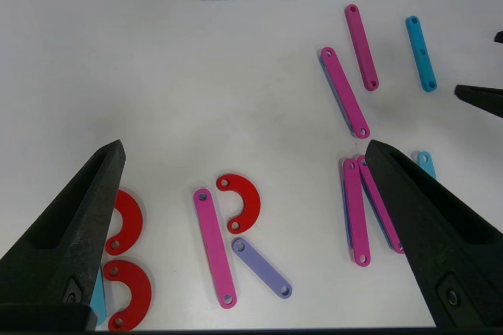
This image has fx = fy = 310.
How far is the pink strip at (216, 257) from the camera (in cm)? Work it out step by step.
Actual span ≈ 13.0 cm
Edges: (200, 189), (229, 308)
Span in pixels = √((229 - 200)² + (308 - 189)²) = 122 px
Depth = focal length · actual span / span in pixels = 310 · 13.0 / 122 = 33.0 cm
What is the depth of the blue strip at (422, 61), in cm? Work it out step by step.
Actual span ≈ 11.8 cm
Edges: (410, 16), (431, 91)
Span in pixels = √((431 - 410)² + (91 - 16)²) = 78 px
Depth = focal length · actual span / span in pixels = 310 · 11.8 / 78 = 46.9 cm
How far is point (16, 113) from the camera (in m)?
0.337
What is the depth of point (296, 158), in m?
0.385
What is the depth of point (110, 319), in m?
0.310
